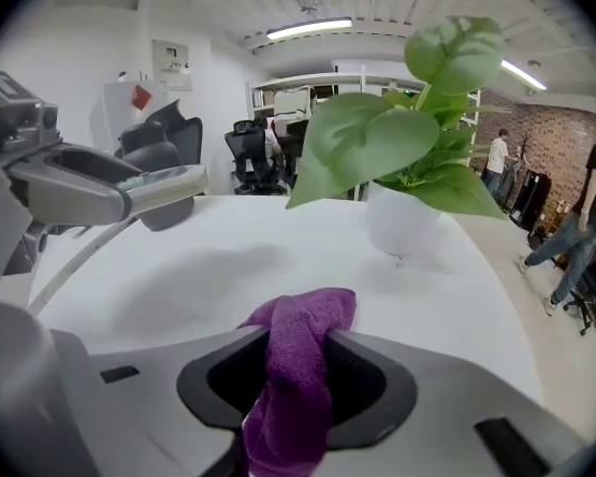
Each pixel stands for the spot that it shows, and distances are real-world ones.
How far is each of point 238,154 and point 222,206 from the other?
2009 millimetres

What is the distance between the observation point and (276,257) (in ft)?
0.668

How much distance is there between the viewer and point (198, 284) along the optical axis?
0.569ft

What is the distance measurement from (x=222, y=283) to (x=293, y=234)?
11.9cm

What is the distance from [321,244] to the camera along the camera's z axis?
218mm

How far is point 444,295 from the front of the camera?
0.131 metres

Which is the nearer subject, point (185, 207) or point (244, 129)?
point (185, 207)

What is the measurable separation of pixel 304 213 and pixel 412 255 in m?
0.188

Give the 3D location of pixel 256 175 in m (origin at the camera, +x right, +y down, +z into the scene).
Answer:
(-0.606, -0.913, 2.233)

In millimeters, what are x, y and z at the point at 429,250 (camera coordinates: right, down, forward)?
(180, 16, 187)

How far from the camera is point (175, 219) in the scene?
301mm

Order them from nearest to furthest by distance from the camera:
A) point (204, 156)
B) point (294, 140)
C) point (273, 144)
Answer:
point (294, 140) < point (204, 156) < point (273, 144)

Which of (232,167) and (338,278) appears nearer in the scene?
(338,278)

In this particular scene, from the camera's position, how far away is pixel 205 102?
1496mm

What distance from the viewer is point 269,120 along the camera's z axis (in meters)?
1.978

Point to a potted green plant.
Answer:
(410, 155)

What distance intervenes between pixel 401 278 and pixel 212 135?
7.973ft

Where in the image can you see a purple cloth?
[295, 390]

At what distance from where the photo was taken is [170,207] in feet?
0.920
